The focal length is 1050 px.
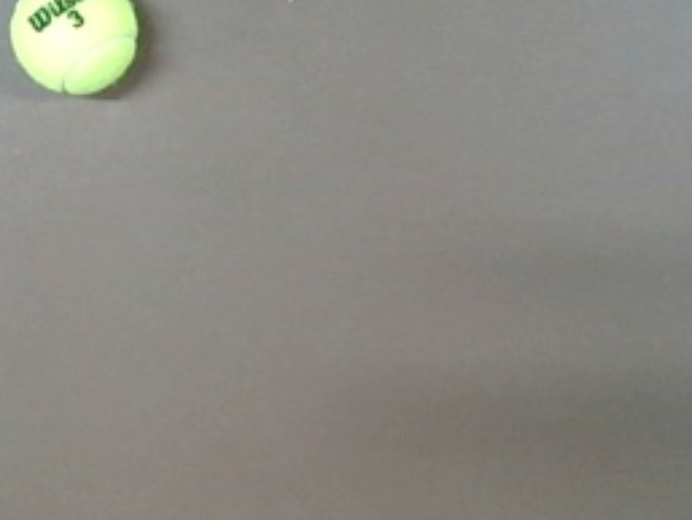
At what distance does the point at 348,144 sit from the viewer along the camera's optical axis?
2.030 ft

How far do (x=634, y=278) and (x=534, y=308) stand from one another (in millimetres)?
62

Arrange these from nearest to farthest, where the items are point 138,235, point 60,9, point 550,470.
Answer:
point 60,9 < point 138,235 < point 550,470

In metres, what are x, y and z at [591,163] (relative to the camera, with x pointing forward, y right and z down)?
(0.633, 0.142, -0.057)

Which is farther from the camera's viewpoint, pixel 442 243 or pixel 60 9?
pixel 442 243

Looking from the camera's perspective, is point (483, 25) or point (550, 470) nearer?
point (483, 25)

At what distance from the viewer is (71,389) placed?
0.625 m

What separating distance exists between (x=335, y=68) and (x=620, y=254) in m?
0.203

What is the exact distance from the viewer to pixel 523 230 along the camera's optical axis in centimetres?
63.5

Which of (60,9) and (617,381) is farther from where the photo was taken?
(617,381)

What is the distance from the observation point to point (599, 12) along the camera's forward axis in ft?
2.037

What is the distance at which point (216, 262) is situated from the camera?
24.48 inches

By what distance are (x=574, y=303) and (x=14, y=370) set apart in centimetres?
34.1

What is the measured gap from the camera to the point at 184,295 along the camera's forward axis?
0.623 m

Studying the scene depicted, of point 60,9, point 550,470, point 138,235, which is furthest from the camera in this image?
point 550,470

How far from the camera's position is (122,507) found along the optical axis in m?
0.638

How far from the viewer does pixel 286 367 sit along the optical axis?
2.081ft

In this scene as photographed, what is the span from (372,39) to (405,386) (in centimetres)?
20.8

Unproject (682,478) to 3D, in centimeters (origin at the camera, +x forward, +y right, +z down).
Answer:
(66.6, 20.5, 13.4)

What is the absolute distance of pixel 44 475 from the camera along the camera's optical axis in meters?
0.631

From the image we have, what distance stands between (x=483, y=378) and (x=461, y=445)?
4.4 centimetres

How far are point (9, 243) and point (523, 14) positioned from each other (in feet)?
1.085

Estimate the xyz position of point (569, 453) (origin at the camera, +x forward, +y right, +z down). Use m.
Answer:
(0.657, 0.135, 0.119)
